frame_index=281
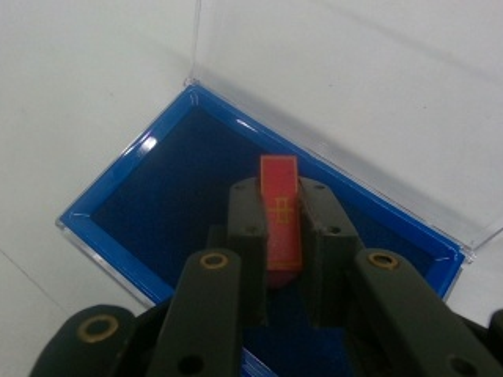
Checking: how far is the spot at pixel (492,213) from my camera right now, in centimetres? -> About 14.8 cm.
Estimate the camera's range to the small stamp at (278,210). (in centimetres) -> About 9.5 cm.
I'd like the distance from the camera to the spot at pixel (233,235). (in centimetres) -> About 7.7 cm.
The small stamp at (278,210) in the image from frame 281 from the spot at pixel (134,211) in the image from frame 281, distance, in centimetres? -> About 6.7 cm.
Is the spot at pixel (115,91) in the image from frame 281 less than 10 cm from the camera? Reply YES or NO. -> NO.
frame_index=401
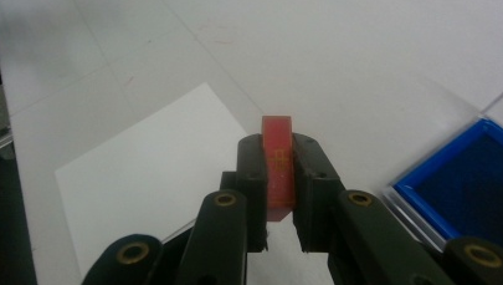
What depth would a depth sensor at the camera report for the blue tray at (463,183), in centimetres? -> About 16.2 cm.
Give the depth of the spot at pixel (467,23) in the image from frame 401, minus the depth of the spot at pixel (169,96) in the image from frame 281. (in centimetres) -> 7.1 cm.
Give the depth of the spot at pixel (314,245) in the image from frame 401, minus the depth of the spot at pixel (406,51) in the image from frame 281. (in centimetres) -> -10.5 cm.
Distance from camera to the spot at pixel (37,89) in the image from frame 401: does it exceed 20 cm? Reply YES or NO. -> YES.
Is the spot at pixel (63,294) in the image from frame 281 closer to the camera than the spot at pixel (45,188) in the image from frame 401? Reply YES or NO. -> YES.
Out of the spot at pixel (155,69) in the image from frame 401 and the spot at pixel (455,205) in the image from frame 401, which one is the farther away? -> The spot at pixel (155,69) in the image from frame 401.
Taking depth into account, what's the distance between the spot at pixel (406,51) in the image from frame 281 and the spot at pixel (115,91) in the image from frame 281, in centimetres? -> About 15.5 cm.
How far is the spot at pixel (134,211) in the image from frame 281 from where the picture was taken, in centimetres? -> About 13.5 cm.
